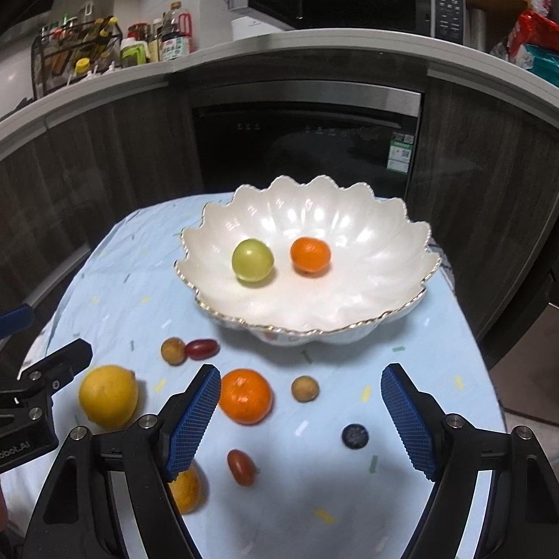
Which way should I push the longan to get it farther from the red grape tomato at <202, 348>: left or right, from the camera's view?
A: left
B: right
B
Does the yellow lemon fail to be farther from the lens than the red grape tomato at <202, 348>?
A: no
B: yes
B
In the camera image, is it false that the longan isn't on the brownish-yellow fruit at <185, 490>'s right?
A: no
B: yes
B
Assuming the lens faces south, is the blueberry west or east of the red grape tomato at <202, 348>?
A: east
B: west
B
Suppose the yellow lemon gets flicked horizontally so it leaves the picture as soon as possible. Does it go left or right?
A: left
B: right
A
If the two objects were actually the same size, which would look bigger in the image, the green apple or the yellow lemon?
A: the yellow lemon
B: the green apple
A
